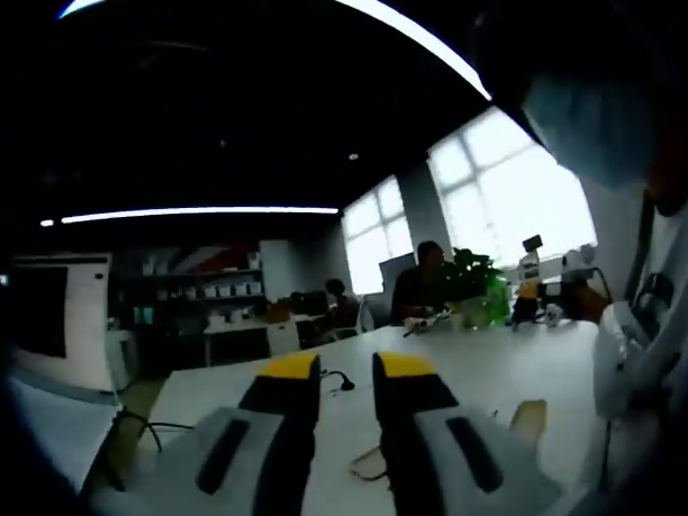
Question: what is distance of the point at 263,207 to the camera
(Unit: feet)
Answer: around 11.8 ft

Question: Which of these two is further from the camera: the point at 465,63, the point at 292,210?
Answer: the point at 292,210

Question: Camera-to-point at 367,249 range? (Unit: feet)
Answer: around 13.9 ft

